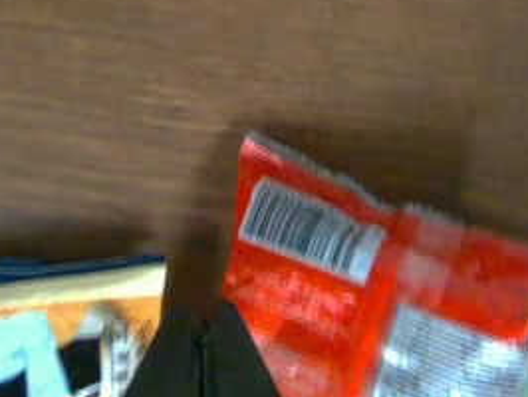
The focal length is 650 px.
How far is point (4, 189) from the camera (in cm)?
23.6
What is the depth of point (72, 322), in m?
0.203
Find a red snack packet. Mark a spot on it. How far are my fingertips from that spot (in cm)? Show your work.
Where the fingertips would meet: at (202, 334), depth ~ 9.5 cm
Red snack packet: at (394, 302), depth ~ 19.8 cm
Forward = object depth - fingertip depth = 19.8 - 9.5 = 10.3 cm
Right of the fingertips ~ 5.8 cm
Down from the fingertips ~ 2.7 cm
Distance = sqrt(forward**2 + right**2 + down**2) = sqrt(10.3**2 + 5.8**2 + 2.7**2) = 12.1 cm
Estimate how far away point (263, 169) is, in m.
0.220
